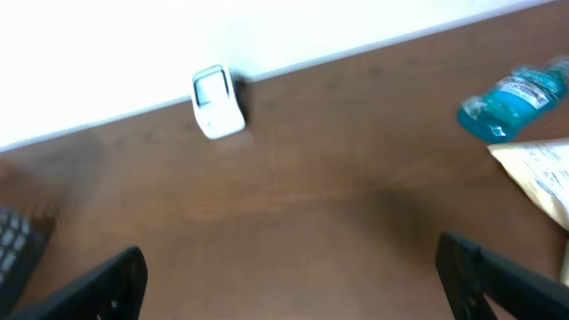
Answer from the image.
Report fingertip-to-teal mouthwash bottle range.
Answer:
From the end effector fingertips to the teal mouthwash bottle it is 44.2 centimeters.
